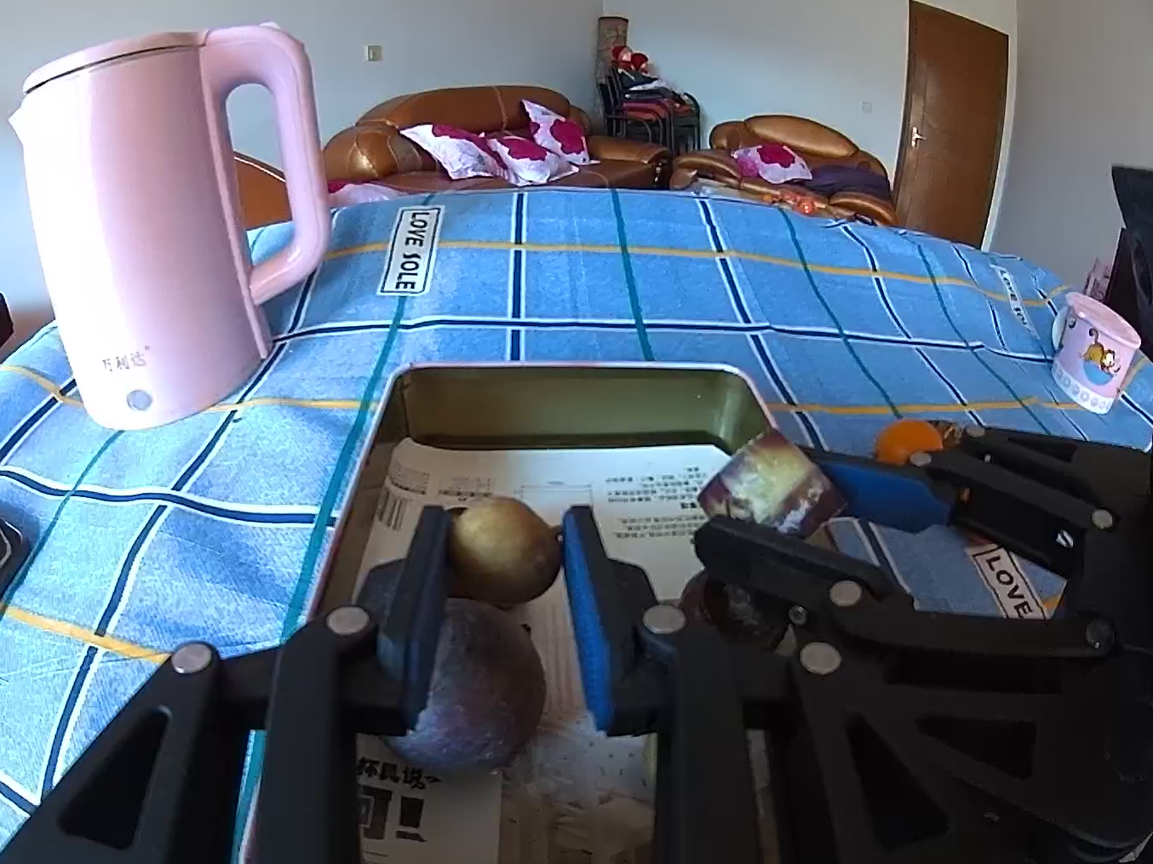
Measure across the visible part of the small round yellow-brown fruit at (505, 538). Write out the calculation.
Physical size ≈ 2.5 cm
Edge pixels: (505, 496), (505, 608)
Size in the image = 608 − 496 = 112 px
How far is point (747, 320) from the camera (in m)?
0.32
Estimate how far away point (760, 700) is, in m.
0.06
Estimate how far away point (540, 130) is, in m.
2.75
